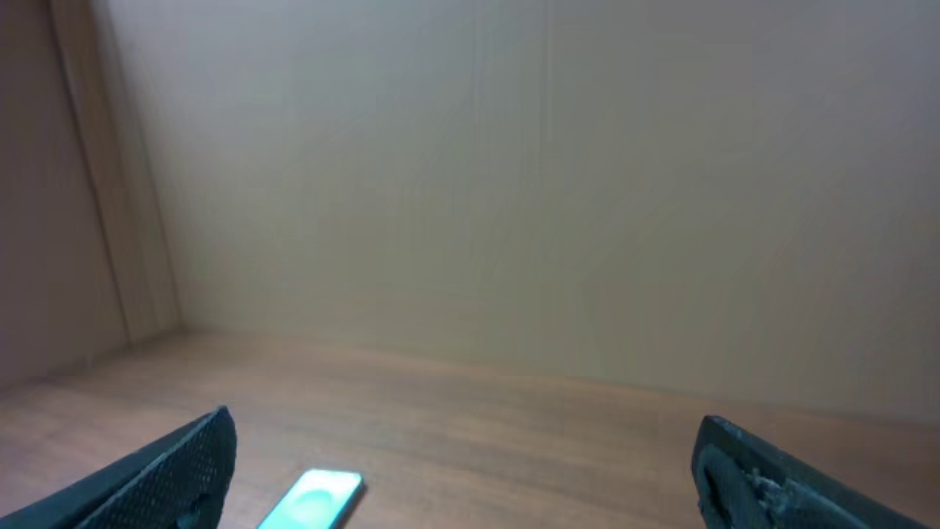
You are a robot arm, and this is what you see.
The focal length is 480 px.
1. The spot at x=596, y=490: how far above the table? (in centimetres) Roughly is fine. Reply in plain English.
Its height is 0 centimetres.
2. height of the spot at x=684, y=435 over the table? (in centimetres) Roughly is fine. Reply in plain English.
Its height is 0 centimetres.
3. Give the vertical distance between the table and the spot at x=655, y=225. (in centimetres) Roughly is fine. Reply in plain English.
It's 22 centimetres up.
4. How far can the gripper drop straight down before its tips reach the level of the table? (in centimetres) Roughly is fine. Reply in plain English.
The drop is 27 centimetres.
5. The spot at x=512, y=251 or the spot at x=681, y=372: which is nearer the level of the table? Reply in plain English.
The spot at x=681, y=372 is lower.
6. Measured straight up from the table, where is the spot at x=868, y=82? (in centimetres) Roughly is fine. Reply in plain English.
It's 36 centimetres up.
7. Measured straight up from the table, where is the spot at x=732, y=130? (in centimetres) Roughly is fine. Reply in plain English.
It's 32 centimetres up.
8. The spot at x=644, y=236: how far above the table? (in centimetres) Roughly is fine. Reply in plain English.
It's 20 centimetres up.
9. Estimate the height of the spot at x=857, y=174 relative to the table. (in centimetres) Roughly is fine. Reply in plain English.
It's 27 centimetres up.
